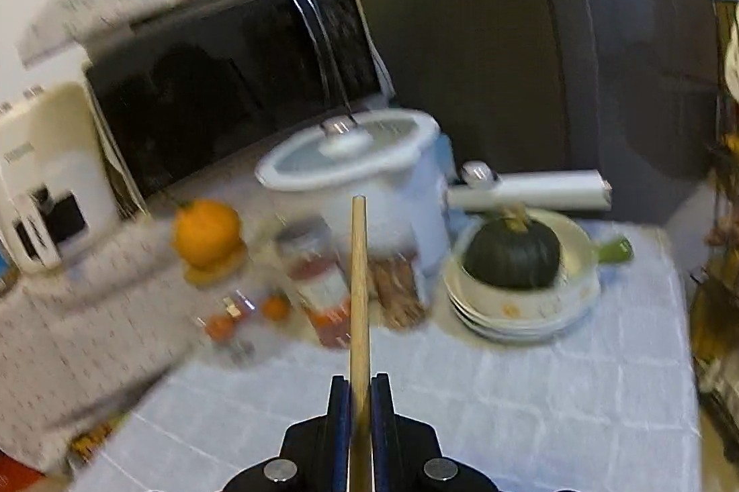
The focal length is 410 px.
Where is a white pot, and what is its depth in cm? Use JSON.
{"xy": [384, 155], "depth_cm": 42.6}
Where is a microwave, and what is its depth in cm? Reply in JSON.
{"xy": [208, 82], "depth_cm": 52.6}
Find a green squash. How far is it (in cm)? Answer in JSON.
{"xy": [514, 252], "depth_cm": 36.7}
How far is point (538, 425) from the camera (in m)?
0.327
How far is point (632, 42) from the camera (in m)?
0.488
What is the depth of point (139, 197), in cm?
55.3
